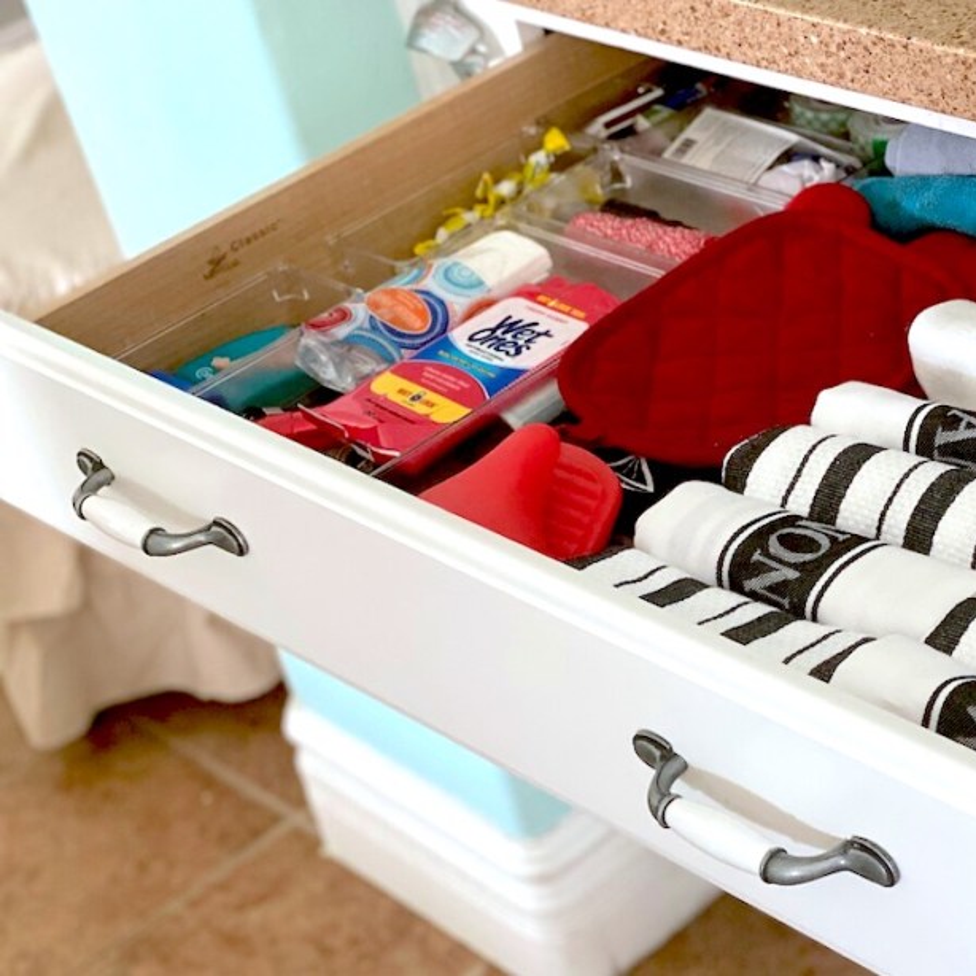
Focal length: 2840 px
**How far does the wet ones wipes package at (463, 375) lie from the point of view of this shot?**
1.6 metres

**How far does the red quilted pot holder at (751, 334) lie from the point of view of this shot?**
1.6 metres

